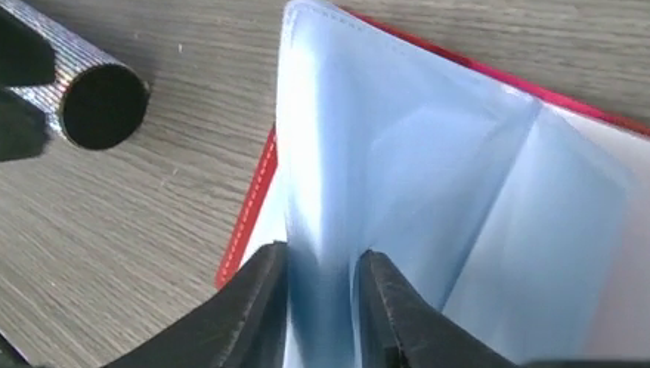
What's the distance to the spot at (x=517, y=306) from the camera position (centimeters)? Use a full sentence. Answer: From the viewpoint of this photo, the spot at (x=517, y=306) is 14.7 centimeters away.
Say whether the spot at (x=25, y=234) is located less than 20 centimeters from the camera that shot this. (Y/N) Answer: N.
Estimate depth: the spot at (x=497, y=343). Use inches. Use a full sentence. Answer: Seen from the camera, the spot at (x=497, y=343) lies at a depth of 5.8 inches.
